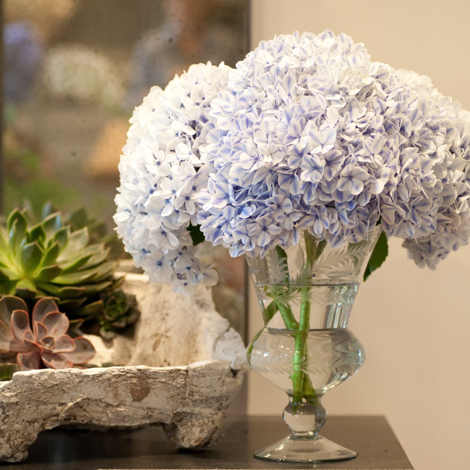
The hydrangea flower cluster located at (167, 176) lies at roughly 88.5 cm from the camera.
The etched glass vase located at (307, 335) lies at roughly 90.7 cm from the camera.
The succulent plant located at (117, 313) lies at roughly 111.5 cm from the camera.
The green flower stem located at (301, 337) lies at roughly 90.7 cm from the camera.
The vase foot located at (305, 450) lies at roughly 91.2 cm from the camera.
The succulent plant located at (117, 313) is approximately 4.5 cm in width.
